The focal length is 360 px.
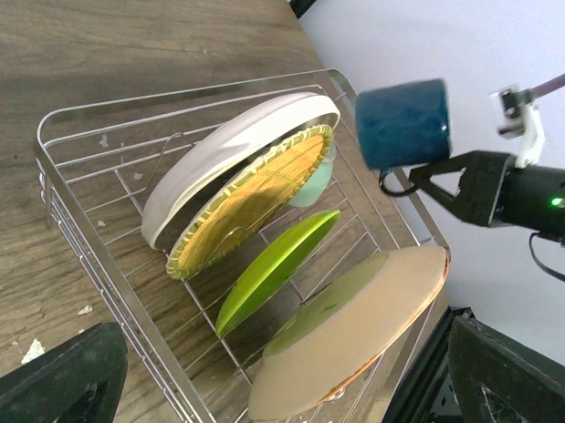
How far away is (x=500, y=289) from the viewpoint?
26.61 inches

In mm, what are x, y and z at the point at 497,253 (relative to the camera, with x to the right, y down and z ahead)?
(405, 80, 663)

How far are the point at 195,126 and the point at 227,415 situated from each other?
31.3cm

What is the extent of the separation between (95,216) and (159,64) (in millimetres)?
220

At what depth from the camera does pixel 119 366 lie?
9.2cm

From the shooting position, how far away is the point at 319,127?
0.821ft

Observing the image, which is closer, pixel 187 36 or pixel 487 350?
pixel 487 350

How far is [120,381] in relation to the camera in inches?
3.66

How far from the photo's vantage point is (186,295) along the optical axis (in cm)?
33.9

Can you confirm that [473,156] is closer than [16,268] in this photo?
No

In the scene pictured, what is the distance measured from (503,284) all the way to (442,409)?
286mm

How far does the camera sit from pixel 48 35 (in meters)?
0.353

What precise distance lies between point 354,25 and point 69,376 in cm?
79.3

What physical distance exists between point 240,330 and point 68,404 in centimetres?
30.0

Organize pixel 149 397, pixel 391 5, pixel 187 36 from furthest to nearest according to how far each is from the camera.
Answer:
pixel 391 5
pixel 187 36
pixel 149 397

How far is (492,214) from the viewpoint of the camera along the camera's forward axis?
30.1cm

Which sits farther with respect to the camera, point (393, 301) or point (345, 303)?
point (345, 303)

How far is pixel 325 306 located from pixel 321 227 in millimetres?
65

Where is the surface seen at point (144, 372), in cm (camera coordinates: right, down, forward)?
(-11.2, 13.1, 28.9)

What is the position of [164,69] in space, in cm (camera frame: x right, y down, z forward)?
(-14.4, -17.3, 43.5)

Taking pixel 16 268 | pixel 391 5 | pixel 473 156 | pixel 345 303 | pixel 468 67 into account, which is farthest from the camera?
pixel 391 5

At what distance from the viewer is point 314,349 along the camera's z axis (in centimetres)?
22.1

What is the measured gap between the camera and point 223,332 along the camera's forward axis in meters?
0.298
